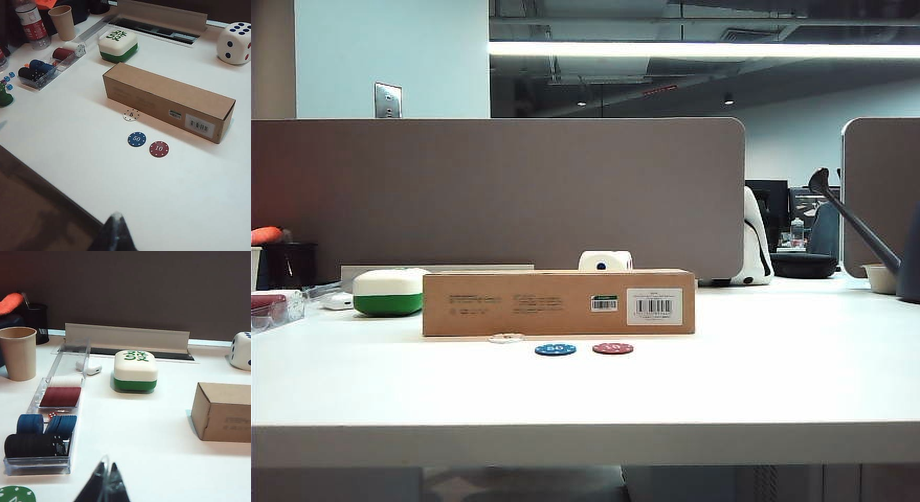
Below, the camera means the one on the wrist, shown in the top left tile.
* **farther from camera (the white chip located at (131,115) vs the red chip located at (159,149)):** white chip
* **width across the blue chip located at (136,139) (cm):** 3.9
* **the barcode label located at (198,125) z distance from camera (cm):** 46.8
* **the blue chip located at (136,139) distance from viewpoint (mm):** 497
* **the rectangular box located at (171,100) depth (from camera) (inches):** 18.6
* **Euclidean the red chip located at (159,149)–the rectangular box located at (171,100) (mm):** 101
